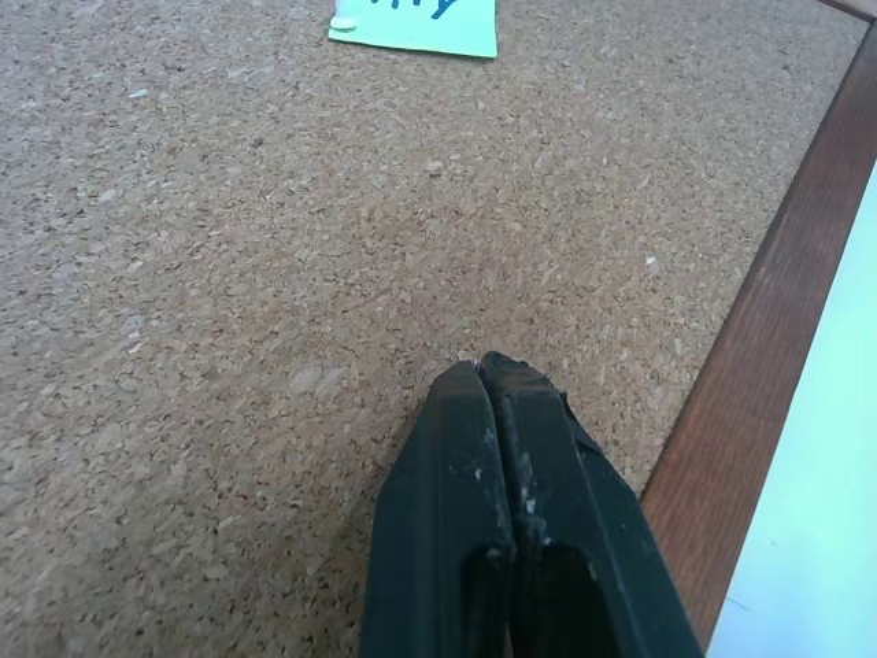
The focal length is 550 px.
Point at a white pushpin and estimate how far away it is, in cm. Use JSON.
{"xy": [343, 21], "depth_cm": 16.2}
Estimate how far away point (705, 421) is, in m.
0.11
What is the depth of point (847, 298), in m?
0.14
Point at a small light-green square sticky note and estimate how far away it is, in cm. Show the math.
Pixel: (443, 26)
Endpoints: (354, 28), (493, 28)
Apparent span = 493 − 354 = 139 px
Physical span ≈ 4.5 cm
Distance = focal length × physical span ÷ apparent span = 550 × 4.5 ÷ 139 = 17.8 cm
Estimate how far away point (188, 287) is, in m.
0.11
